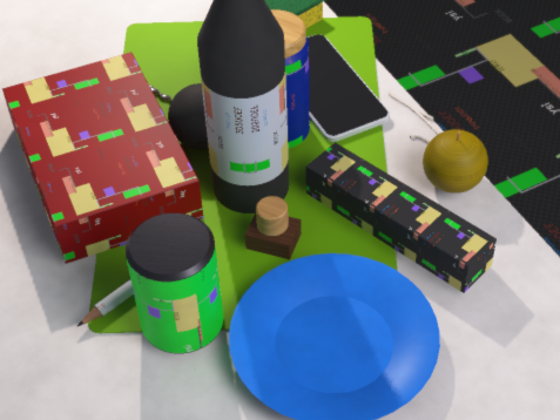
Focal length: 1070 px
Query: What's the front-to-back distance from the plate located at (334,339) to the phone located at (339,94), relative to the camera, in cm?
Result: 21 cm.
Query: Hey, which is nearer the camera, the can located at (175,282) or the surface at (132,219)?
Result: The can located at (175,282).
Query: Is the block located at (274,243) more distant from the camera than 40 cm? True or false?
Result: True.
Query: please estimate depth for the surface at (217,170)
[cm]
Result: 102 cm.
